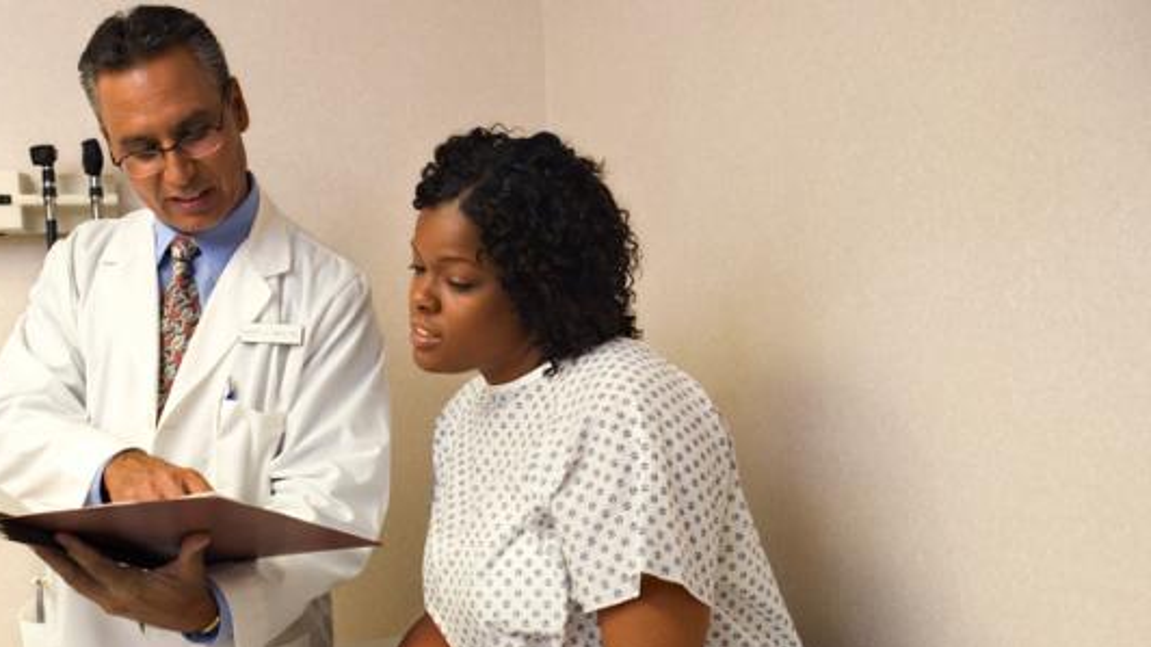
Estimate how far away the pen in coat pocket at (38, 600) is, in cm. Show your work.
Edge pixels: (40, 576), (37, 623)
Physical size ≈ 6.9 cm
Size in the image = sqrt((40 - 37)^2 + (623 - 576)^2) = 47 px
Focal length ≈ 1130 px
Distance from the camera = focal length * physical size / size in the image = 1130 * 6.9 / 47 = 165.9 cm
